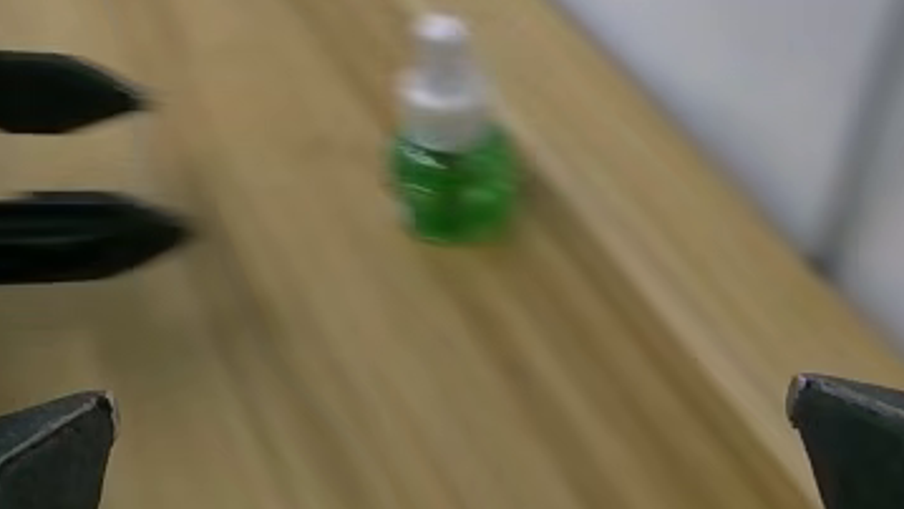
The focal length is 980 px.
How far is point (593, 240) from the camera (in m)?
0.340
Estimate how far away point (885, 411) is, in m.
0.088
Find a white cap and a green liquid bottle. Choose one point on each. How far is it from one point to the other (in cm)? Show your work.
White cap: pixel (444, 89), depth ≈ 31.3 cm
Green liquid bottle: pixel (452, 154), depth ≈ 32.3 cm
Difference in the image plane ≈ 2.0 cm
Depth difference = 32.3 - 31.3 = 1.0 cm
Distance = sqrt(difference in the image plane^2 + depth difference^2) = sqrt(2.0^2 + 1.0^2) = 2.2 cm
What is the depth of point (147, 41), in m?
0.439
